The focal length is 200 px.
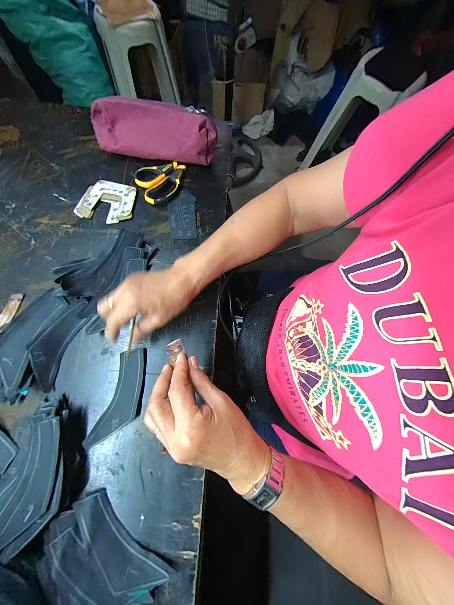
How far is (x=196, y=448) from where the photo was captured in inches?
6.75

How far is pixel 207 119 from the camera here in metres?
0.354

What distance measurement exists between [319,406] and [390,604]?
194 millimetres

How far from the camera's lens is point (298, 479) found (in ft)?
0.697

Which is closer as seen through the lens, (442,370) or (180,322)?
(442,370)

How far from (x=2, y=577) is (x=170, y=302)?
0.327m

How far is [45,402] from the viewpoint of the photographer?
0.907 feet

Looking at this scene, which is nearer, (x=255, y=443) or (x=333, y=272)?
(x=255, y=443)

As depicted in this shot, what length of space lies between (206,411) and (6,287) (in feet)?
1.284

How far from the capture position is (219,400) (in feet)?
0.681

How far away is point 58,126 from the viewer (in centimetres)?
42.5

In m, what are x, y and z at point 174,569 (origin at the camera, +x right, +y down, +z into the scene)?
(-0.064, 0.322, 0.237)

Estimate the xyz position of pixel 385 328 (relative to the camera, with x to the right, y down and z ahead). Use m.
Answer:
(0.137, 0.022, 0.170)

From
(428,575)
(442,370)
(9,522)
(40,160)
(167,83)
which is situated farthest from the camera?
(167,83)

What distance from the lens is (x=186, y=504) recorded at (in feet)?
0.850

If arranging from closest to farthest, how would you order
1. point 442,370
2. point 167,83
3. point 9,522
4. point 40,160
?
point 442,370 < point 9,522 < point 40,160 < point 167,83

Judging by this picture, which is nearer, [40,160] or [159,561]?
[159,561]

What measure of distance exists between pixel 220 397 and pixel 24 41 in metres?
1.994

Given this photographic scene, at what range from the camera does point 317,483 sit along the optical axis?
0.226 meters

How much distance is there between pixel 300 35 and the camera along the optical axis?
1.031 m

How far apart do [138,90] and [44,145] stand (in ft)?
5.351

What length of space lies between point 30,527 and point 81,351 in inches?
7.74

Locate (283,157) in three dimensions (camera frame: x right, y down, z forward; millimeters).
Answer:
(389, -992, 1346)
